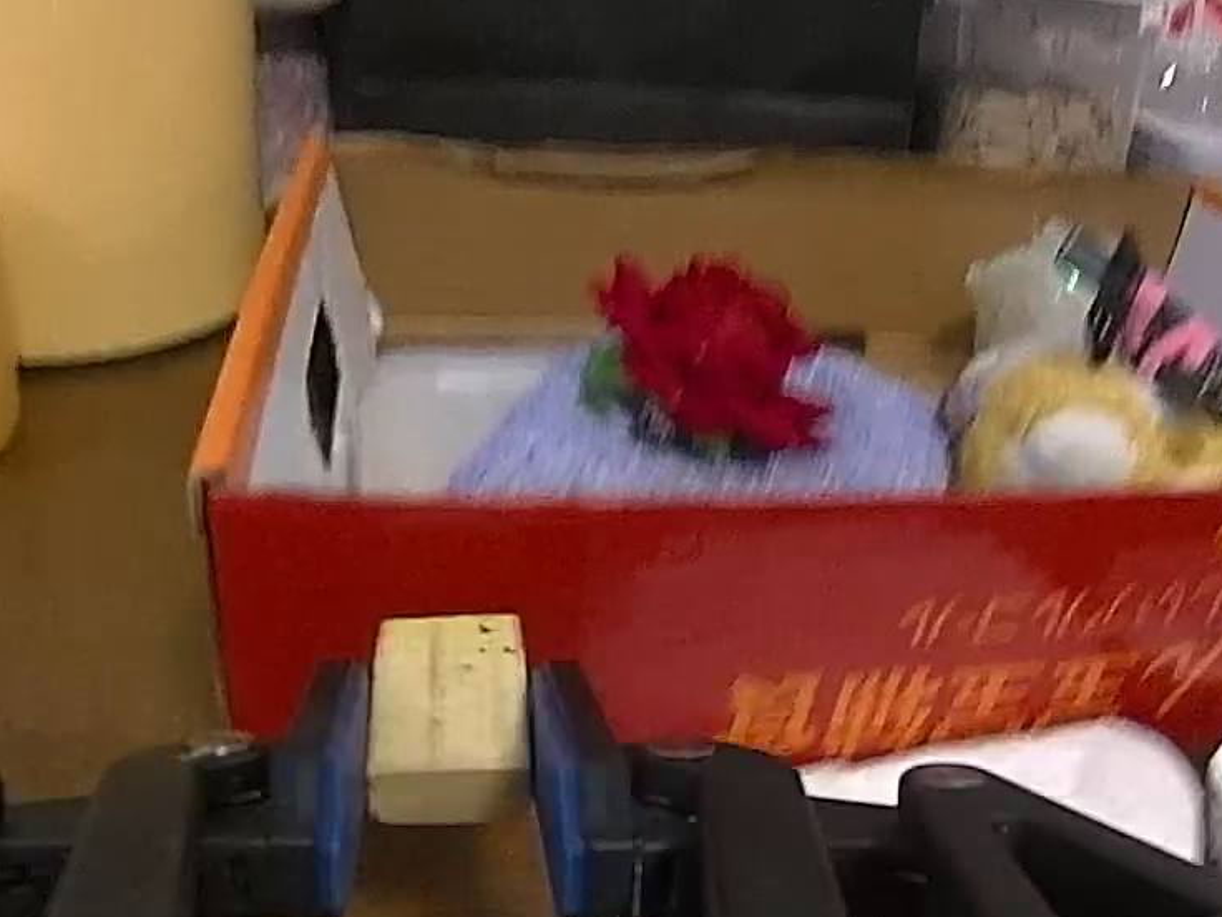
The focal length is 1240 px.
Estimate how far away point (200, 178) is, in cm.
41.5
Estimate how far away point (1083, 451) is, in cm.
24.7
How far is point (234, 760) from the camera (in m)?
0.11
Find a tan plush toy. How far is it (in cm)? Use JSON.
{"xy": [1113, 429], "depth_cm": 24.7}
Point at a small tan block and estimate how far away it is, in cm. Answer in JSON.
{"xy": [444, 718], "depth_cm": 14.1}
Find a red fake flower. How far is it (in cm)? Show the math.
Position in the image: (708, 351)
Edges: (616, 357), (812, 357)
Span in pixels = 812 - 616 = 196 px
Physical span ~ 4.5 cm
Depth = focal length * physical span / span in pixels = 1240 * 4.5 / 196 = 28.5 cm
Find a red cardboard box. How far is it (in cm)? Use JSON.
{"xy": [862, 597], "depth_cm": 19.9}
